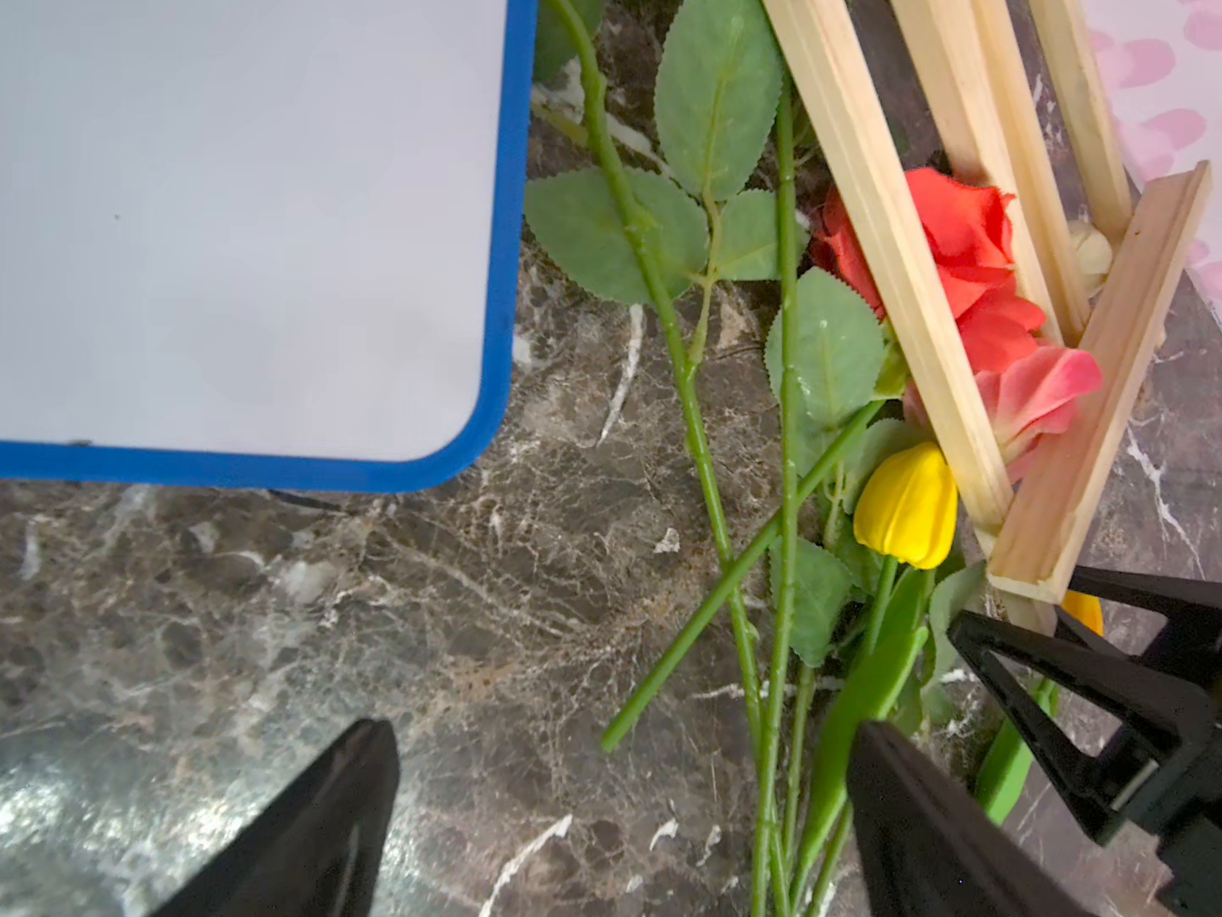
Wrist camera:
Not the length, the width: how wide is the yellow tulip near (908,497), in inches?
About 1.3 inches across.
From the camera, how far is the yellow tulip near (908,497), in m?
0.209 metres from the camera.
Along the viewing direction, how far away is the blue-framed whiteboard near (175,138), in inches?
Roughly 3.8 inches from the viewpoint.
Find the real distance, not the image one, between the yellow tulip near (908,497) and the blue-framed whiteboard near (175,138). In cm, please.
Roughly 22.3 centimetres.
